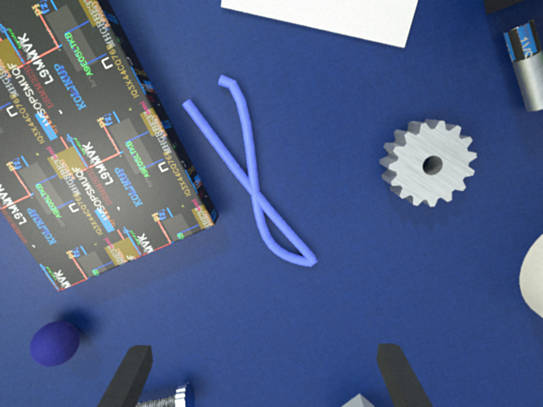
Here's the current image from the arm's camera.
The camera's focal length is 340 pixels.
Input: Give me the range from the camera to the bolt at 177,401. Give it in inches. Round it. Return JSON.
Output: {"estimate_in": 10}
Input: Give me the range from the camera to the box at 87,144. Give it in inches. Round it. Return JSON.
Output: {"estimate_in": 8}
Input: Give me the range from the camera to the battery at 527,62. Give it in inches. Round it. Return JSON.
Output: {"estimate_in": 8}
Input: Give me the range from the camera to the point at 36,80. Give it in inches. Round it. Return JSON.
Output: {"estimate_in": 7}
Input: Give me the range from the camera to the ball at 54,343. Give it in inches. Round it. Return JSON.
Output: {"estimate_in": 9}
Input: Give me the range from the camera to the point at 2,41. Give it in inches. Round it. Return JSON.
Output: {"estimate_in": 7}
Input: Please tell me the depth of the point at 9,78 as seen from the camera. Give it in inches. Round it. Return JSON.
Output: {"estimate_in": 7}
